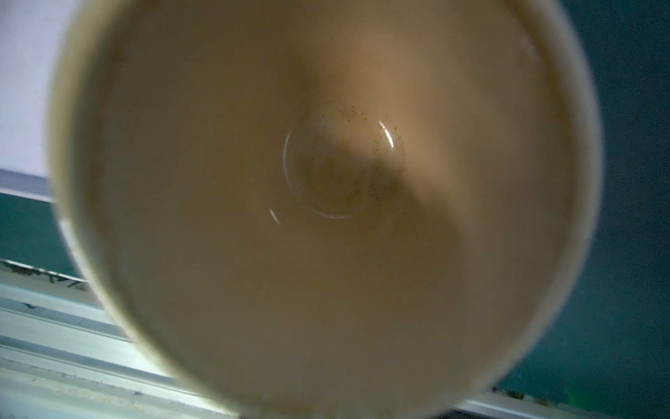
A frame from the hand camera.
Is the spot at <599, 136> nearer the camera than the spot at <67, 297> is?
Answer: Yes.
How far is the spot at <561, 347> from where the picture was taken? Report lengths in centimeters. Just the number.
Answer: 14.2
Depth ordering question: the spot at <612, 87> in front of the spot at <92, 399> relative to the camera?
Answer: Yes.
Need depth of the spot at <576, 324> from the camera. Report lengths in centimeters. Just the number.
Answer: 13.9
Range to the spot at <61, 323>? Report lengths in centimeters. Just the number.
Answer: 15.7
